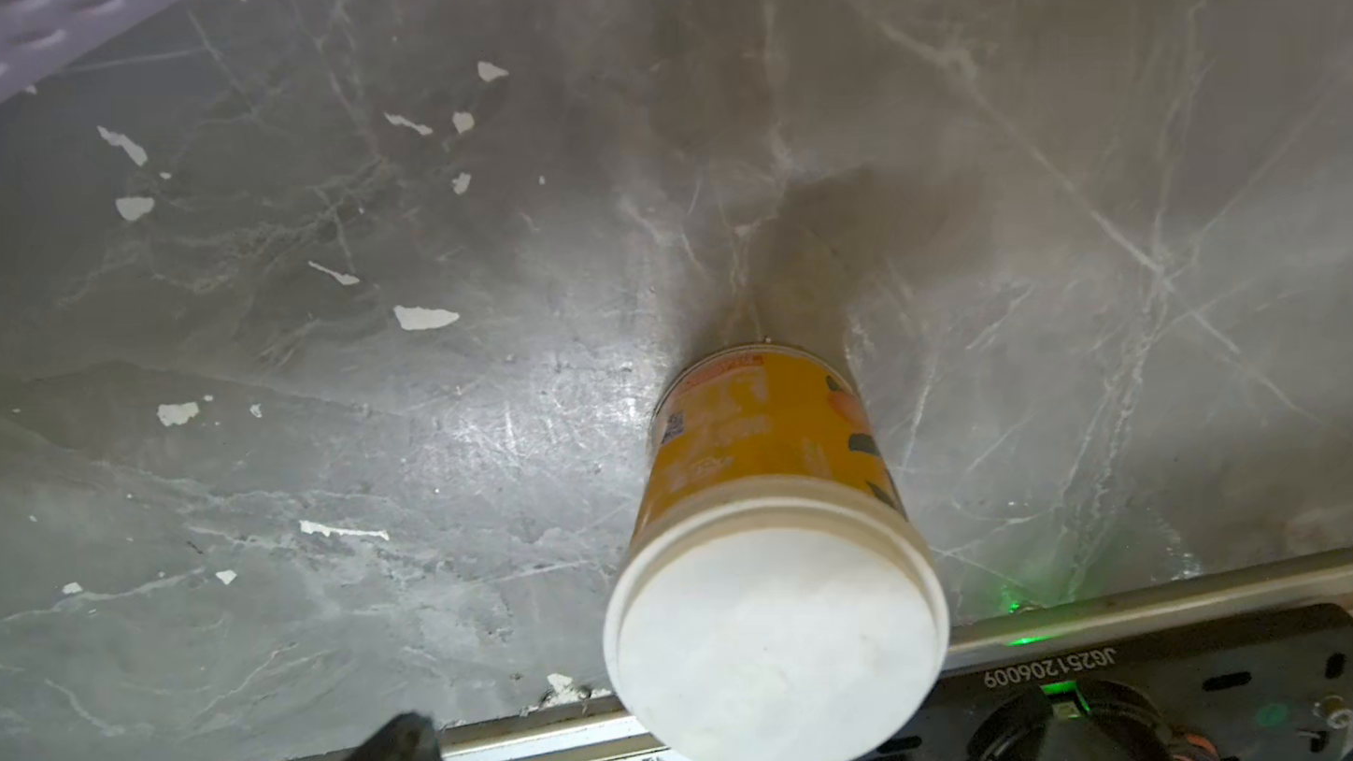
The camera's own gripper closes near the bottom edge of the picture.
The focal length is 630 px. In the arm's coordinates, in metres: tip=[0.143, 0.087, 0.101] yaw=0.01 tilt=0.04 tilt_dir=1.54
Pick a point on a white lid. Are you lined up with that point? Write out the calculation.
White lid: at (775, 630)
Going straight down, the gripper lands at: (728, 620)
Error right in the picture: about 0.009 m
Error up in the picture: about -0.002 m
Picture right, in the arm's axes = (cos(yaw), sin(yaw)) = (cos(0.01), sin(0.01)) = (1.000, 0.010)
Picture up, in the arm's axes = (-sin(yaw), cos(yaw)) = (-0.010, 1.000)
Move = error right * picture right + error up * picture up = 0.009 * (1.000, 0.010) + (-0.002) * (-0.010, 1.000) = (0.009, -0.002) m
Target = tip + move = (0.143, 0.087) + (0.009, -0.002) = (0.152, 0.085) m
Distance to move = sqrt(0.009^2 + (-0.002)^2) = 0.009 m
Lined up (within 0.02 m)? 0.009 < 0.02, so yes
